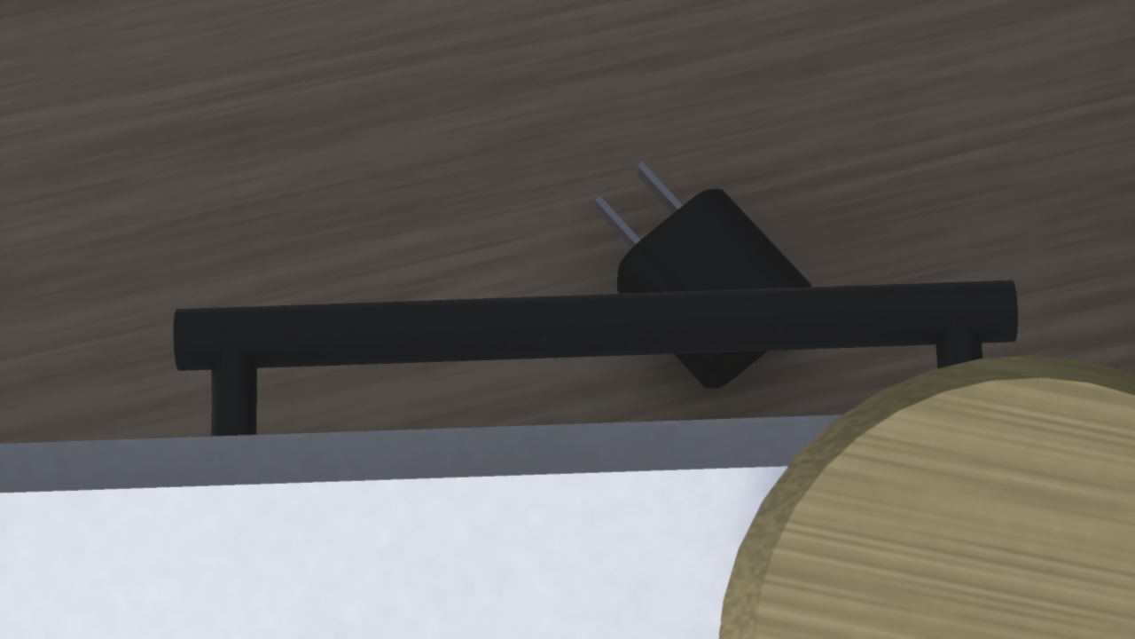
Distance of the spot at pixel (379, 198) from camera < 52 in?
yes
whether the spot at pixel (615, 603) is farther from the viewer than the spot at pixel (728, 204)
no
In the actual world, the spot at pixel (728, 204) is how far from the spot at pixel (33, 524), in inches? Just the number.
9.8
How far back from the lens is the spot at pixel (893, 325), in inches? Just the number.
20.5
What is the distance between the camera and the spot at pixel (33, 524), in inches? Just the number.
18.1
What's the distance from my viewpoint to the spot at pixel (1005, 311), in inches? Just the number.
20.5
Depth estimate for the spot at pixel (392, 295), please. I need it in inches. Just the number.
27.2
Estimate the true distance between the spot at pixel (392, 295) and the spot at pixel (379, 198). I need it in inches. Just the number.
0.9
